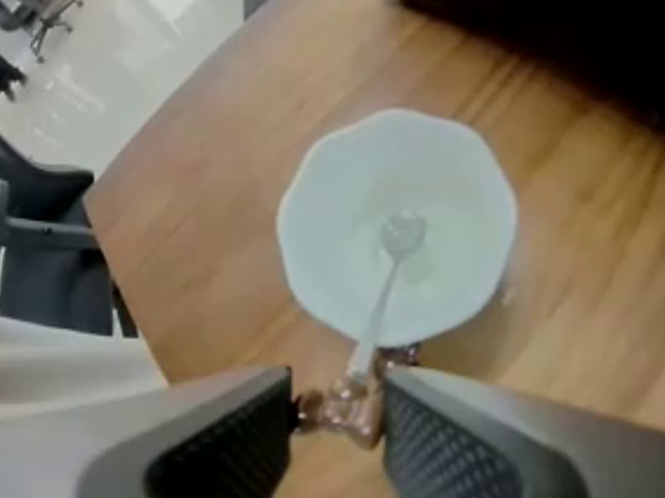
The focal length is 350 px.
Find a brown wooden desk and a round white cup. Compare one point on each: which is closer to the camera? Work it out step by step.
Brown wooden desk: at (614, 299), depth: about 17.4 cm
Round white cup: at (464, 233), depth: about 14.6 cm
Compare the depths: 14.6 < 17.4
Closer: round white cup
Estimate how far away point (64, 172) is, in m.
0.756
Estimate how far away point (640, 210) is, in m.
0.185
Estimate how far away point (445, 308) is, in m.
0.131
